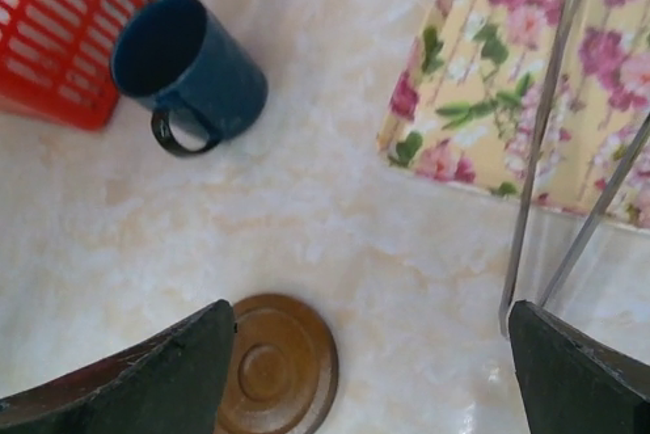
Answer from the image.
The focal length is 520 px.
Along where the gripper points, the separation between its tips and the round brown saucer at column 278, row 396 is 2.5 inches.
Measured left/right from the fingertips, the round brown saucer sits 2.7 inches to the left.
